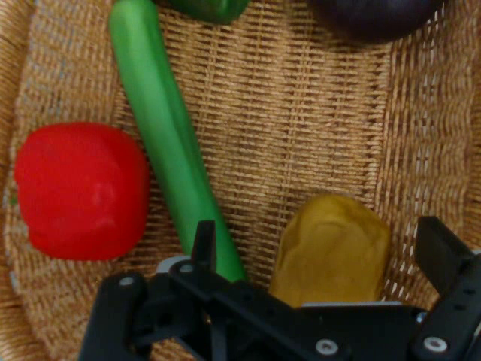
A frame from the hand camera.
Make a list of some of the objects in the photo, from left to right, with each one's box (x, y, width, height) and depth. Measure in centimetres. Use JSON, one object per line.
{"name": "wicker basket", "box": [0, 0, 481, 361], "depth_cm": 28.7}
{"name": "red tomato", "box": [14, 123, 136, 137], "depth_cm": 22.8}
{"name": "green pepper", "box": [109, 0, 137, 281], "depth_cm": 26.8}
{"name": "yellow potato", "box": [270, 194, 120, 113], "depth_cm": 22.4}
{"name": "purple eggplant", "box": [308, 0, 135, 42], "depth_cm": 24.1}

